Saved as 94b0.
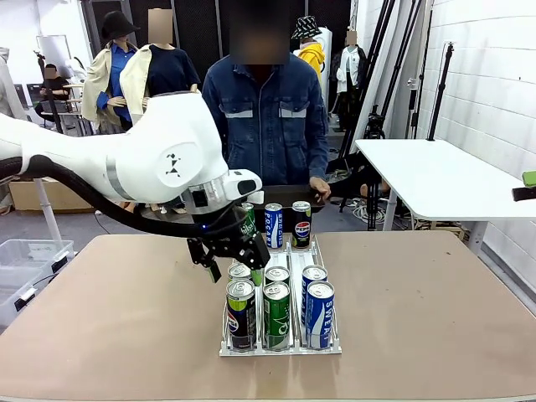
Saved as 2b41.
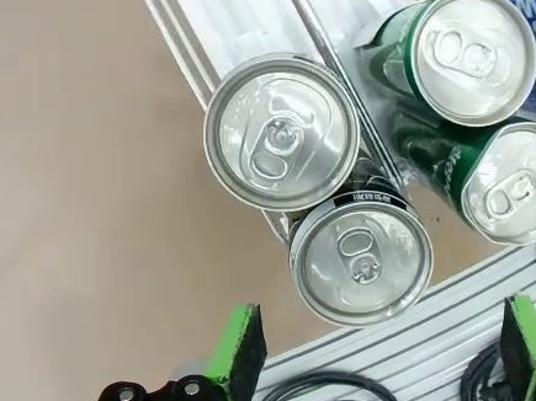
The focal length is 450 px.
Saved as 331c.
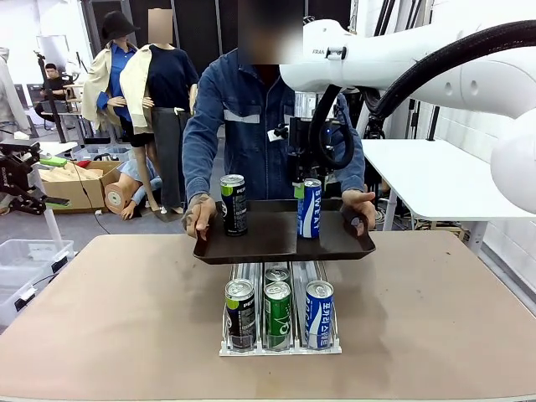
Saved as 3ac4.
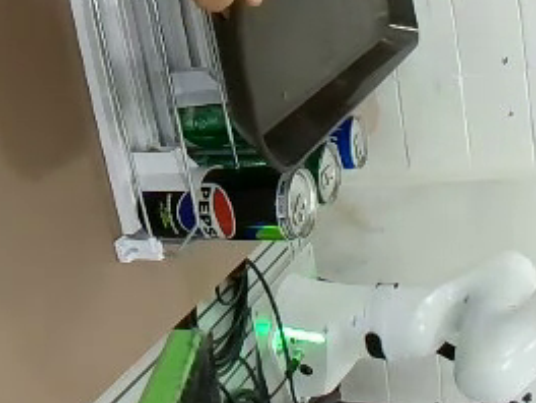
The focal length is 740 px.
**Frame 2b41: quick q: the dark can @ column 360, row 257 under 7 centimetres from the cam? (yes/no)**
No

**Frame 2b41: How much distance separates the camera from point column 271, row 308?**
33.9 centimetres

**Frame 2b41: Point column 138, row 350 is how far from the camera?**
35.9 centimetres

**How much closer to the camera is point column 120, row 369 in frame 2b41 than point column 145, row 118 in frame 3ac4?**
23.1 centimetres

